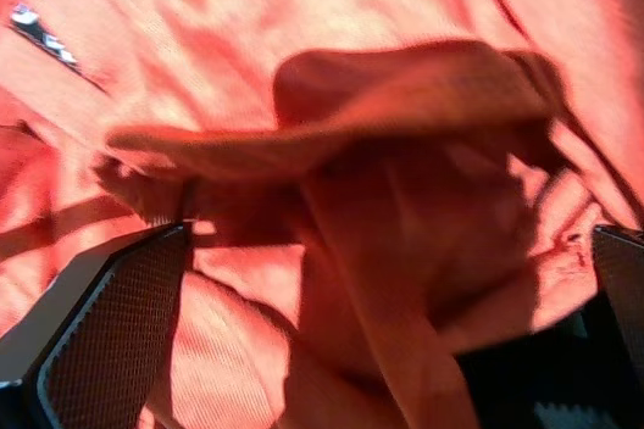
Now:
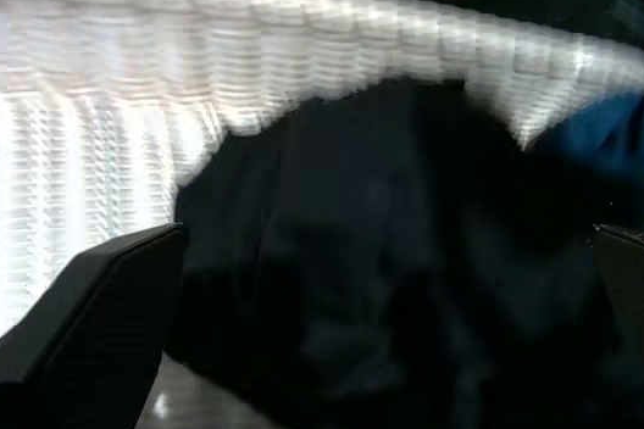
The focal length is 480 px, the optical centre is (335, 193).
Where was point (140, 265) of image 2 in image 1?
on the gripper
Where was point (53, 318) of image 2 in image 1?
on the gripper
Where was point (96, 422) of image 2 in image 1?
on the gripper
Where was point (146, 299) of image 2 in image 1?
on the gripper
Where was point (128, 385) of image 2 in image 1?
on the gripper
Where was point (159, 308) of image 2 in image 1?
on the gripper
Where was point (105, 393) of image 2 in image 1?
on the gripper
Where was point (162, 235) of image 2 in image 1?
on the gripper
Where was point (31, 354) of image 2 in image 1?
on the gripper
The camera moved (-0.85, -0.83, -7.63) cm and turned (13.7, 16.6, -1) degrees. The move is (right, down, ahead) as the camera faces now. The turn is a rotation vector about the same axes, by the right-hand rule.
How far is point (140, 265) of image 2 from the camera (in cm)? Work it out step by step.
In image 1: it moves with the camera, so can't triangulate
Depth ≈ 8.6 cm
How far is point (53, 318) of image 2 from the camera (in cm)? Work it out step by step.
In image 1: it moves with the camera, so can't triangulate
Depth ≈ 6.8 cm
